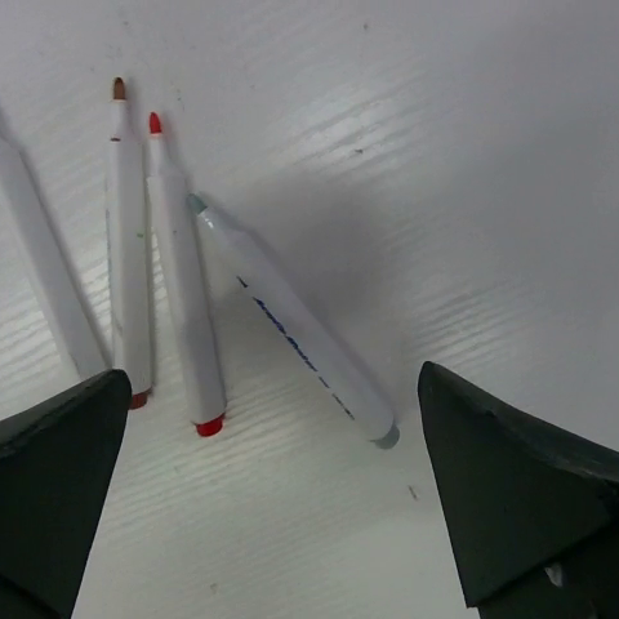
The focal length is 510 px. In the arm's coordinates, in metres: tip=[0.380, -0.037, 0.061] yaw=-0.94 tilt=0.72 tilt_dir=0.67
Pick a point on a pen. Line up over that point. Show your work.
Pen: at (13, 190)
Spot straight below the gripper: (280, 350)
Offset right in the picture ≈ -0.090 m
Offset up in the picture ≈ 0.058 m
Picture right, in the arm's axes = (cos(yaw), sin(yaw)) = (cos(-0.94), sin(-0.94)) = (0.590, -0.808)
Picture up, in the arm's axes = (-sin(yaw), cos(yaw)) = (0.808, 0.590)
Move = offset right × picture right + offset up × picture up = -0.090 × (0.590, -0.808) + 0.058 × (0.808, 0.590) = (-0.006, 0.107) m
Target = tip + move = (0.380, -0.037) + (-0.006, 0.107) = (0.374, 0.070) m
Distance to move = √((-0.006)² + 0.107²) = 0.107 m
Lined up before moving (within 0.02 m)? 0.107 ≥ 0.02, so no
